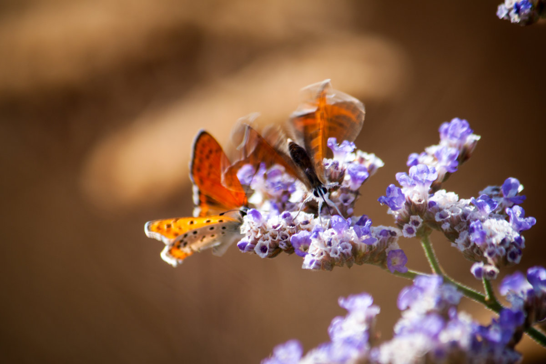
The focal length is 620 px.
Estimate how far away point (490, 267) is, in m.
0.11
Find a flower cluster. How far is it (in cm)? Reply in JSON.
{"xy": [324, 228], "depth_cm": 11.7}
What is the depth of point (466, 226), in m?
0.12
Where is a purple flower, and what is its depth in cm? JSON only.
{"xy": [455, 131], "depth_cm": 13.1}
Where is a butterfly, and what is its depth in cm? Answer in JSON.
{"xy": [208, 207], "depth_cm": 14.4}
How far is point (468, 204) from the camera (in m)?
0.12
